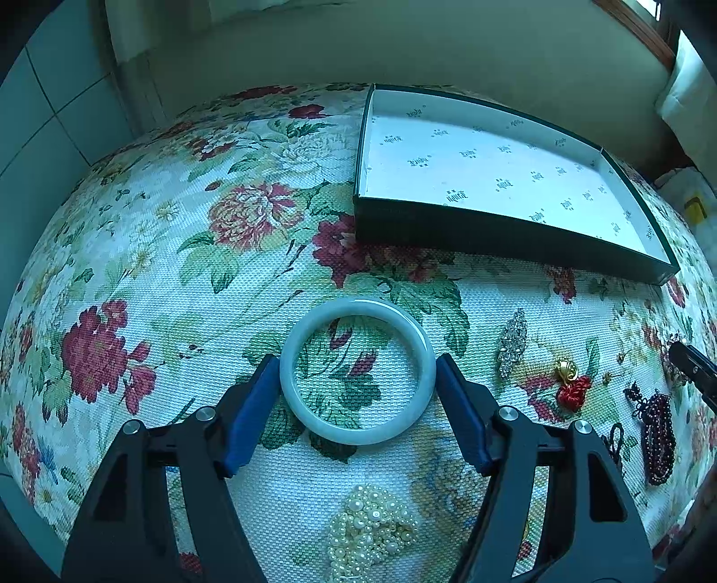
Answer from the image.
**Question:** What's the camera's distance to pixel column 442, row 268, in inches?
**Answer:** about 6 in

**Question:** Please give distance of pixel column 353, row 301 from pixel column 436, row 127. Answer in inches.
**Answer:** about 9 in

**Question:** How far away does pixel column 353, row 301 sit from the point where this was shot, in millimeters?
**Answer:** about 134 mm

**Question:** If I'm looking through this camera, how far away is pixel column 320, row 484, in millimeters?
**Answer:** about 97 mm

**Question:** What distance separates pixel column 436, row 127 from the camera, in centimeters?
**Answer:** about 25 cm

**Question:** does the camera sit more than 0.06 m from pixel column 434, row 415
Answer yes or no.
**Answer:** yes

